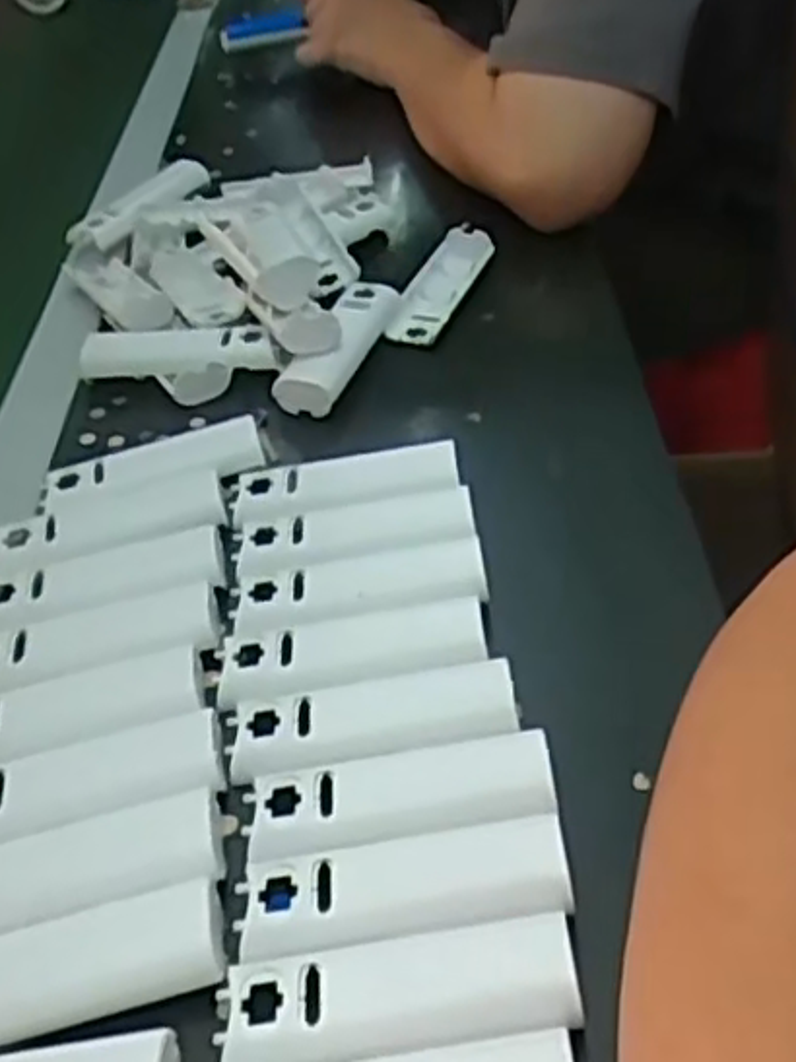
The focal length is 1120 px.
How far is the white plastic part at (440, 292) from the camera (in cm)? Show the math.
Edge pixels: (479, 228), (401, 344)
Real span ≈ 8.1 cm
Span in pixels = √((479 - 401)² + (344 - 228)²) = 140 px
Depth = focal length × real span / span in pixels = 1120 × 8.1 / 140 = 64.8 cm
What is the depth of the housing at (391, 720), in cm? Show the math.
Edge pixels: (232, 747), (514, 690)
Real span ≈ 10.3 cm
Span in pixels = √((514 - 232)² + (747 - 690)²) = 288 px
Depth = focal length × real span / span in pixels = 1120 × 10.3 / 288 = 40.1 cm
